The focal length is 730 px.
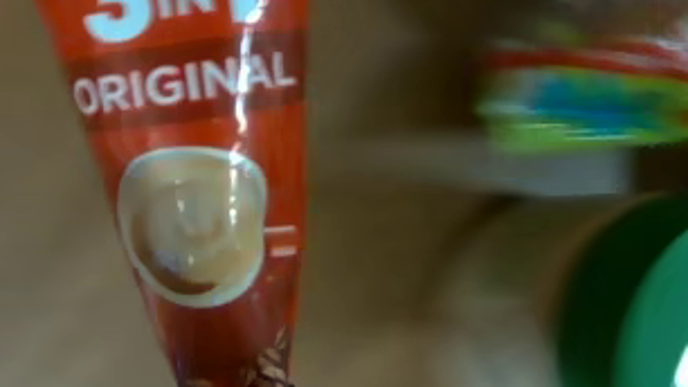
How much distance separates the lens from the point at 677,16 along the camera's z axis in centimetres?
20.8

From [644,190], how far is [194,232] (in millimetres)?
208

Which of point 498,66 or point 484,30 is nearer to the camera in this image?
point 498,66

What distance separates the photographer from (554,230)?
19.1cm

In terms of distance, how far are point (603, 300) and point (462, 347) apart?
6.7 cm

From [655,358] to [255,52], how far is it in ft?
0.37

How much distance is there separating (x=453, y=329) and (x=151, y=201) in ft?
0.54

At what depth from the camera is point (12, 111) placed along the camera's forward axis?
0.656 ft

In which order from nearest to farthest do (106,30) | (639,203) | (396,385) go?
1. (106,30)
2. (639,203)
3. (396,385)

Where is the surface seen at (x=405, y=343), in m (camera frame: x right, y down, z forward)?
(0.017, 0.044, 0.224)

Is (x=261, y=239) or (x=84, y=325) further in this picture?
(x=84, y=325)

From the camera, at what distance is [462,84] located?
0.23 m

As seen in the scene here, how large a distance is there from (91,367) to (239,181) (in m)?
0.15

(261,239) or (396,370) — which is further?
(396,370)

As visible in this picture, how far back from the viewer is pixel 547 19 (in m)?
0.21

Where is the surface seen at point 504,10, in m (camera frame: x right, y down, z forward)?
(0.050, -0.059, 0.239)

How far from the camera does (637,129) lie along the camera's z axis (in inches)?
8.17

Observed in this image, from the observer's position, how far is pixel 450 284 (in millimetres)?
228

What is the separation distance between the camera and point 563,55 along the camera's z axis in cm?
20.6

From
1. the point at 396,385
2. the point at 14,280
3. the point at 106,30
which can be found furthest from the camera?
the point at 396,385

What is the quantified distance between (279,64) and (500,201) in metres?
0.17

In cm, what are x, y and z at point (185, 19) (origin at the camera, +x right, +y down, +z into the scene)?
(-1.5, -1.6, 6.5)

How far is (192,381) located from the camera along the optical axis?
0.247 ft
